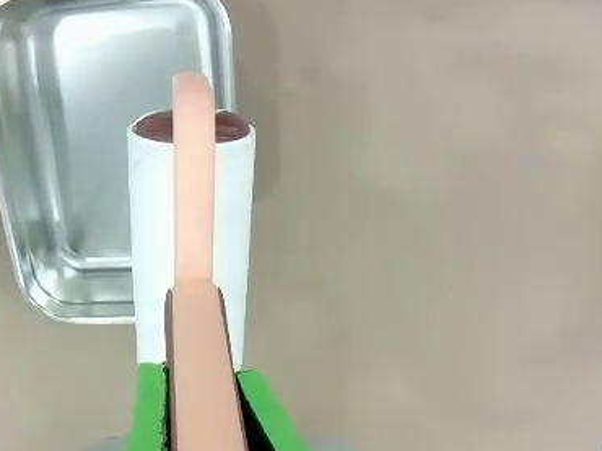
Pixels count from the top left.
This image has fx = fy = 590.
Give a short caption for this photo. Gripper over a white roll beside a tray
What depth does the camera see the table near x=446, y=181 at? Roughly 36.9 cm
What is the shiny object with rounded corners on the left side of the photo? a metal tray
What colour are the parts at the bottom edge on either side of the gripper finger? They are bright green.
